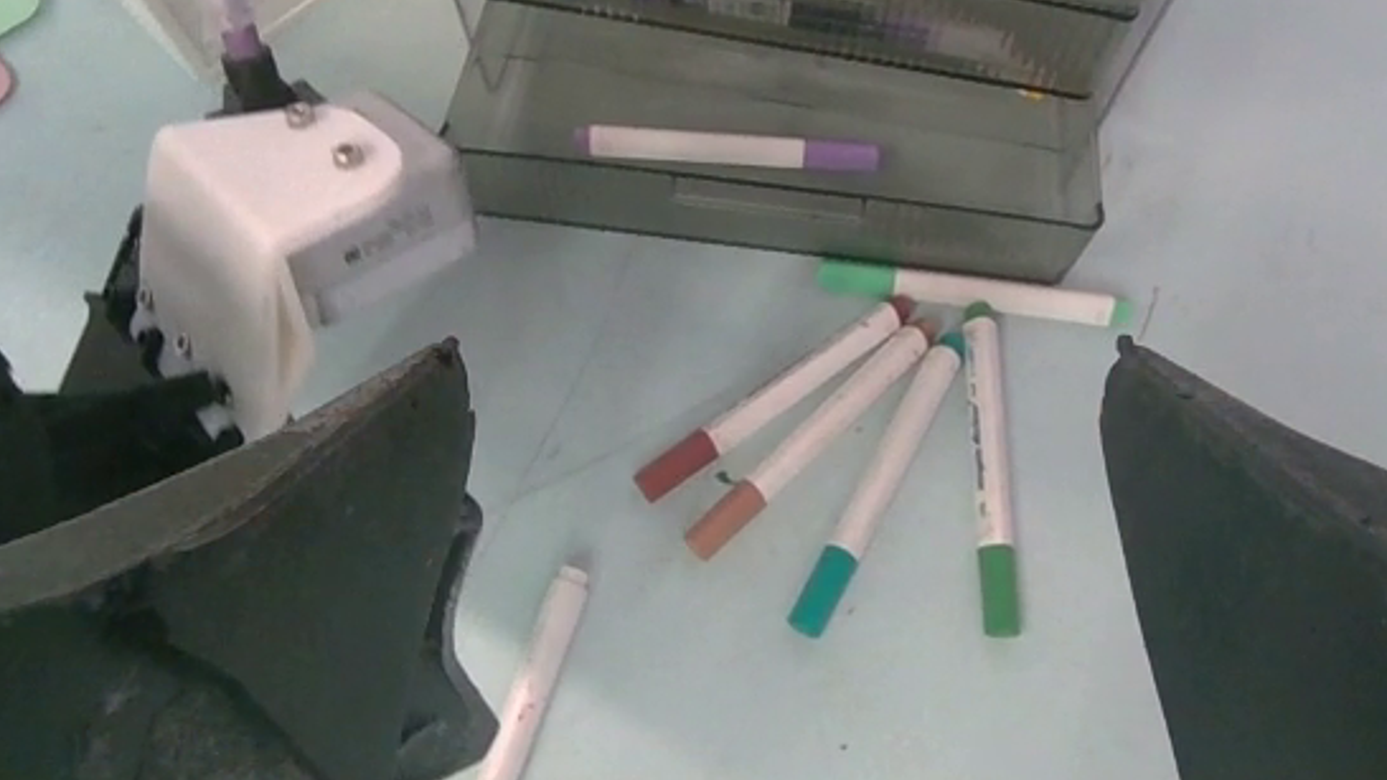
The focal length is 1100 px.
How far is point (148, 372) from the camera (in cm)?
23.3
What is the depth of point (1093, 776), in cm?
36.0
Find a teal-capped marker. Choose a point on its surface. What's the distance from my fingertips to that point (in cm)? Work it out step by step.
Where the fingertips would meet: pixel (784, 366), depth ≈ 14.9 cm
Teal-capped marker: pixel (837, 565), depth ≈ 37.9 cm
Ahead = object depth - fingertip depth = 37.9 - 14.9 = 23.0 cm
Right of the fingertips ≈ 1.6 cm
Down from the fingertips ≈ 9.5 cm
Straight-line distance = √(ahead² + right² + down²) = √(23.0² + 1.6² + 9.5²) = 24.9 cm
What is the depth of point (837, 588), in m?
0.376
